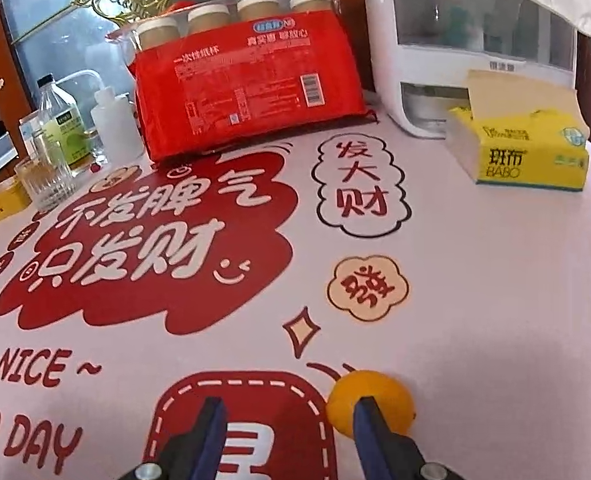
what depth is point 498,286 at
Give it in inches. 7.7
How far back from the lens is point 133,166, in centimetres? 47.7
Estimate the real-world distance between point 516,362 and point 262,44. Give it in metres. 0.412
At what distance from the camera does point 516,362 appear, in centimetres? 15.0
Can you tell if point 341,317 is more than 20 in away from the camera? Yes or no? No.
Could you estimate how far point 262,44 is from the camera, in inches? 15.1
